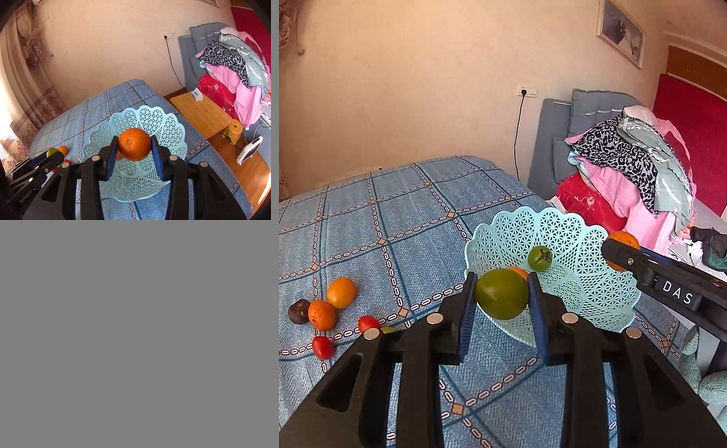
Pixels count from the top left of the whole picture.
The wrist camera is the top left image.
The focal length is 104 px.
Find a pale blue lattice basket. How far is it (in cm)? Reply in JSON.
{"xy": [171, 128], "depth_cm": 19.7}
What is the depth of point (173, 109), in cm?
30.0
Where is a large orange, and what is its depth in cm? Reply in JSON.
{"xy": [134, 144], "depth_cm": 10.0}
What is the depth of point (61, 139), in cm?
35.5
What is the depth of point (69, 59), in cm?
87.9
